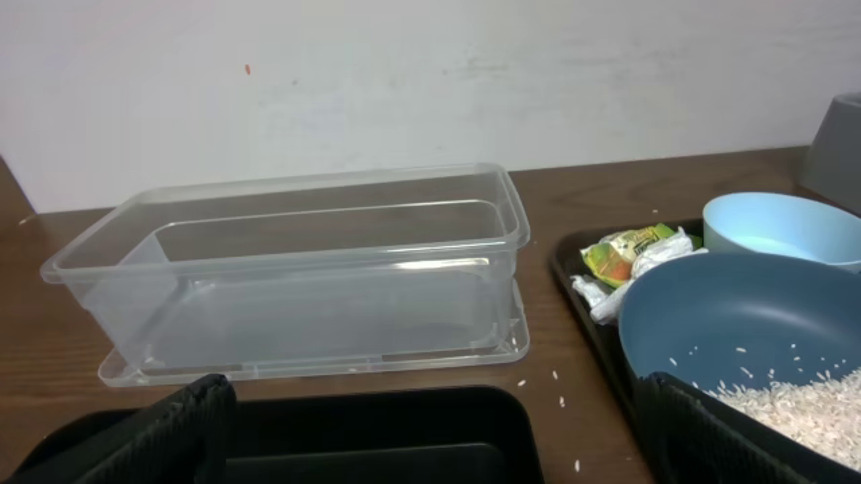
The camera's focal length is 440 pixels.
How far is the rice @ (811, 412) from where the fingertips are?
Something like 283 mm.
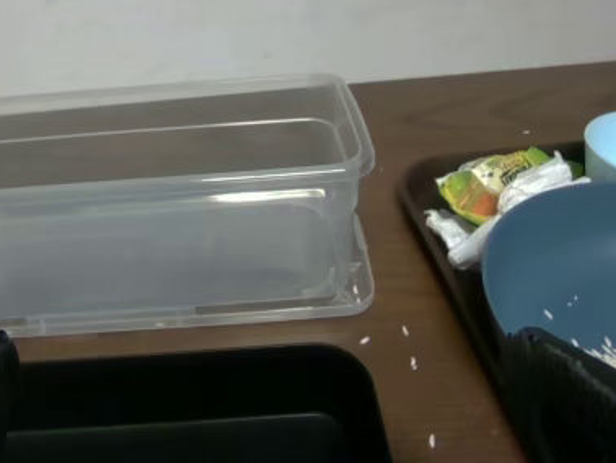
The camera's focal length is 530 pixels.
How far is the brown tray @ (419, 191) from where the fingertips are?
Something like 340 mm.
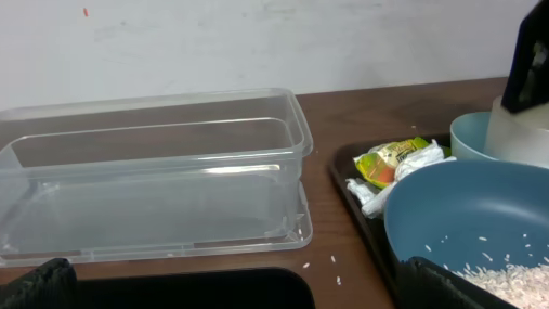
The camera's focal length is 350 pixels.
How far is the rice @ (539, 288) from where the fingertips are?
Something like 282 mm.
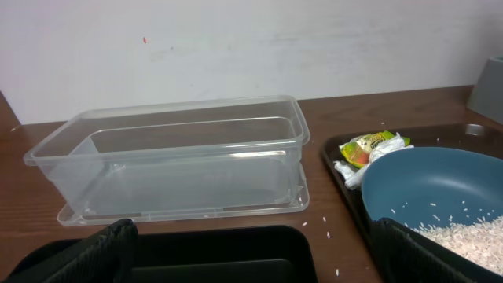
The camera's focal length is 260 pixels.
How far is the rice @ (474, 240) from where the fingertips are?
Something like 283 mm.
